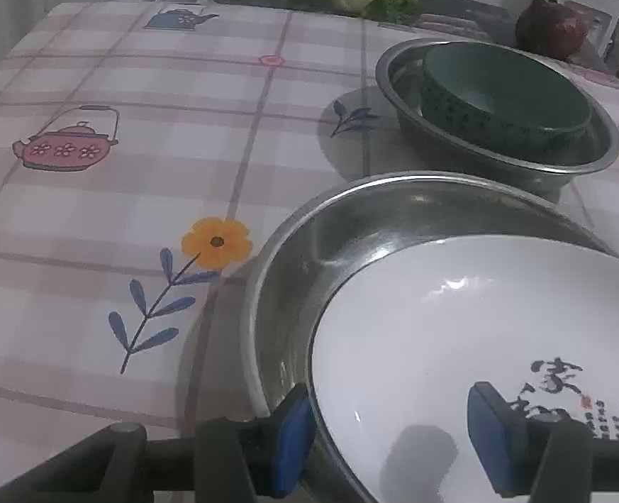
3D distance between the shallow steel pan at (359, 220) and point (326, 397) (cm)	10.6
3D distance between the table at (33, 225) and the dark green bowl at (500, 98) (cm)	32.2
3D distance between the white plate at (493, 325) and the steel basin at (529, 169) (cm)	11.2
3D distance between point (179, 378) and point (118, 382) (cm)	2.6
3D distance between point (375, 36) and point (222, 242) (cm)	31.4
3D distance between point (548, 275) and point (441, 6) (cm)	68.4
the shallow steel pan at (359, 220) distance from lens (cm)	24.1
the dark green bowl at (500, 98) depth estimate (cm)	36.1
